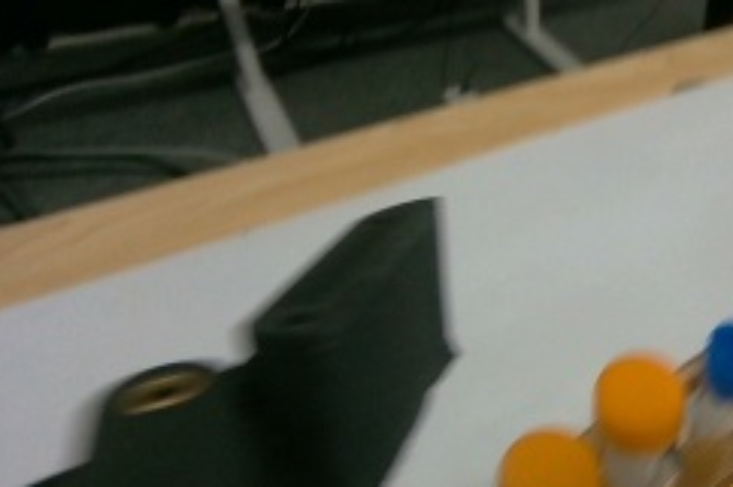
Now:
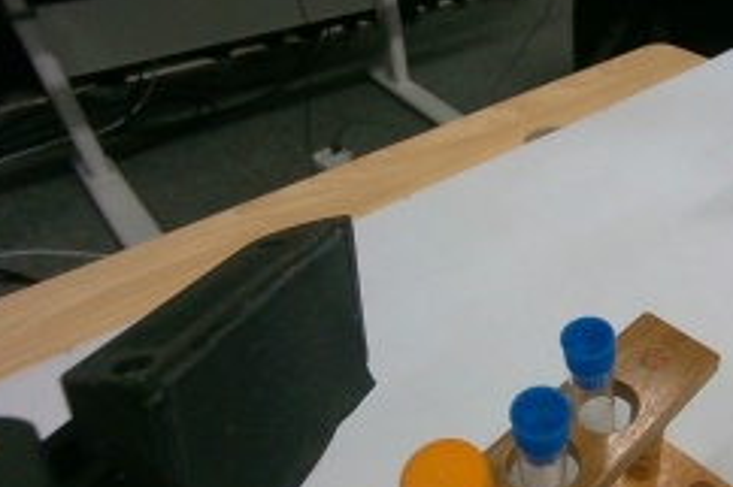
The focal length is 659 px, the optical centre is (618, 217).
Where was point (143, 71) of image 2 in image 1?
out of view
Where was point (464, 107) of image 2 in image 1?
[591, 60]
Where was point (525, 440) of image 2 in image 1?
[717, 374]
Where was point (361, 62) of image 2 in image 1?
[495, 7]
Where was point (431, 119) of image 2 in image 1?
[557, 69]
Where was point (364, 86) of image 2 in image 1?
[495, 32]
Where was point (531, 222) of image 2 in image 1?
[677, 171]
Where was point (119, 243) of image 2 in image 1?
[264, 151]
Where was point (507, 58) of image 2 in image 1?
[636, 17]
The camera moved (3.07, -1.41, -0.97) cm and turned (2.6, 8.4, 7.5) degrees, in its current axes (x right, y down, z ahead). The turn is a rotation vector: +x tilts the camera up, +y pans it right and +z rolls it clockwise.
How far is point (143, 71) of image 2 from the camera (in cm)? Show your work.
Same point in image 1: out of view, so can't triangulate
Depth ≈ 180.1 cm
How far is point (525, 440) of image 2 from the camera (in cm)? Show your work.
Same point in image 1: (717, 374)
Lens distortion: small
Corrected for the turn = (717, 374) rotated by (-2.6, -8.4, -7.5) degrees = (642, 396)
Parallax in x = 642 - 525 = 117 px
Pixels from centre = 642 - 618 = 24 px
Depth = (focal length · move right - pixels from centre · move ahead) / parallax = (659 · 3.07 - 24 · (-0.97)) / 117 = (2023.13 - (-23.28)) / 117 = 2046.41 / 117 = 17.5 cm
